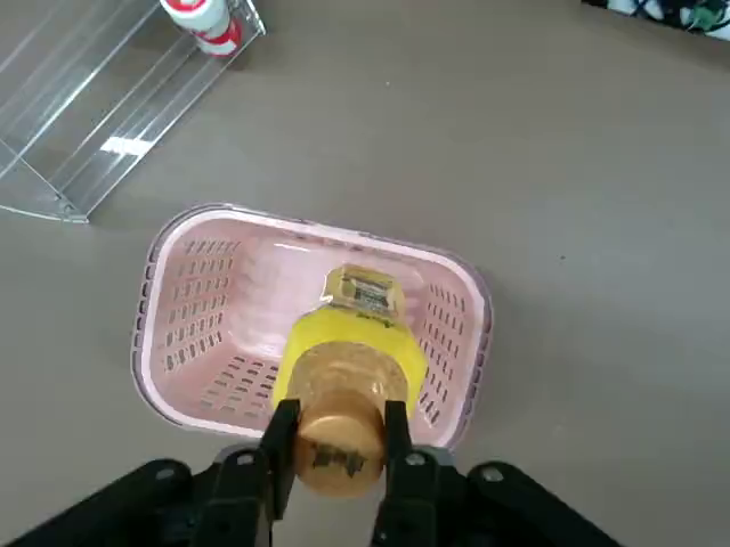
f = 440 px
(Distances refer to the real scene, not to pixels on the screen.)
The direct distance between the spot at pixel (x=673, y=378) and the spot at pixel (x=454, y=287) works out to 38.0cm.
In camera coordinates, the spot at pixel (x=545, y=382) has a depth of 57.0cm.
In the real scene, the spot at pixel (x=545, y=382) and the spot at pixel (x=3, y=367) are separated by 68.6cm, point to point.
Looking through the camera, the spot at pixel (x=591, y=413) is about 57.6cm away.
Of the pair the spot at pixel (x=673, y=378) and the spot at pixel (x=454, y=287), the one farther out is the spot at pixel (x=673, y=378).
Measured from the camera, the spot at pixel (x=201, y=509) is 8.5cm away.
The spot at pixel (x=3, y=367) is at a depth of 54.9cm.
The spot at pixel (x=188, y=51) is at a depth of 51.0cm.
